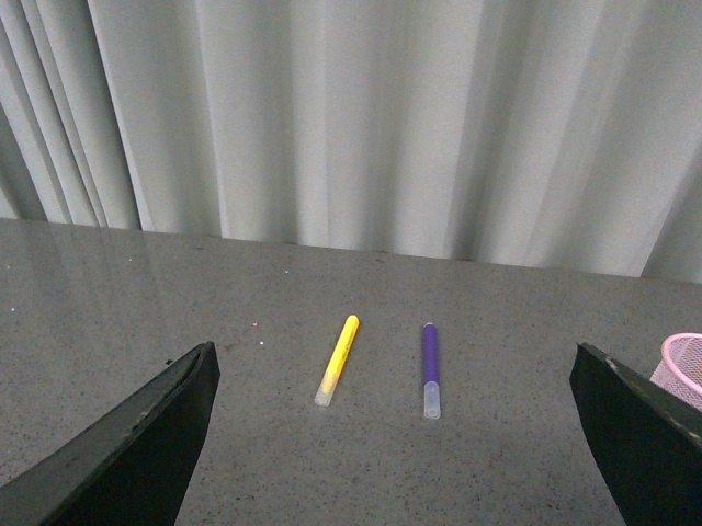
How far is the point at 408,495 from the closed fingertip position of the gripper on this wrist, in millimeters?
300

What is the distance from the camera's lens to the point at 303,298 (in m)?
0.58

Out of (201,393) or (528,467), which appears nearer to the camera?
(201,393)

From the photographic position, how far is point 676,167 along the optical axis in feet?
1.87

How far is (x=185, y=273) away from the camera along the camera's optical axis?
0.62m

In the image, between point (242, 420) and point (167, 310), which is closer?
point (242, 420)

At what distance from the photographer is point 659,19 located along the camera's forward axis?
1.663ft

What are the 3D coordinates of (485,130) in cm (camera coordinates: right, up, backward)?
(18.5, 19.2, -60.2)

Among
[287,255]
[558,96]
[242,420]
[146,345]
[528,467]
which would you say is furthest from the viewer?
[287,255]

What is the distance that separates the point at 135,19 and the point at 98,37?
53 millimetres

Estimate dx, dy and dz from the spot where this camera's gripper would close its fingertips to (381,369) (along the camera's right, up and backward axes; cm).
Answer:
(2.3, -8.7, -37.2)

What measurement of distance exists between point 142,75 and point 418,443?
574 millimetres

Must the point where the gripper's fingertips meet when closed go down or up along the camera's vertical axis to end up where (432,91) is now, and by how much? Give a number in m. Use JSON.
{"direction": "up", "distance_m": 0.250}

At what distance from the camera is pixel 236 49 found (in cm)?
55.5

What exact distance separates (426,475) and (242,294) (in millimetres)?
331

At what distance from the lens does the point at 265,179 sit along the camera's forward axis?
662mm

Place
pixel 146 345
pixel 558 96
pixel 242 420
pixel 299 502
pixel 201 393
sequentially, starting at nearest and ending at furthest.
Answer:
pixel 201 393 < pixel 299 502 < pixel 242 420 < pixel 146 345 < pixel 558 96

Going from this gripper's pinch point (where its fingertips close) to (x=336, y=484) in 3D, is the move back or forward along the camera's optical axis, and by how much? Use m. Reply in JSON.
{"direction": "forward", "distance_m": 0.256}

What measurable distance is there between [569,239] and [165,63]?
642 mm

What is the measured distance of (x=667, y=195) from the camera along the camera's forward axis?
23.24 inches

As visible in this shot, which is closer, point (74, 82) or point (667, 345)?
point (667, 345)

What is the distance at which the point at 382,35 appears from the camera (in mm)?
537

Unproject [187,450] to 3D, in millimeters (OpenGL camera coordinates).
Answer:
(-32, -36, -86)

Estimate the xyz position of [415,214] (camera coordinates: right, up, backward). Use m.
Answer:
(0.096, 0.083, -0.659)

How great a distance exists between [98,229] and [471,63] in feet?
2.06

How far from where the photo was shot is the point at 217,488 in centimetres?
35.1

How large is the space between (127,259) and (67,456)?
2.146 ft
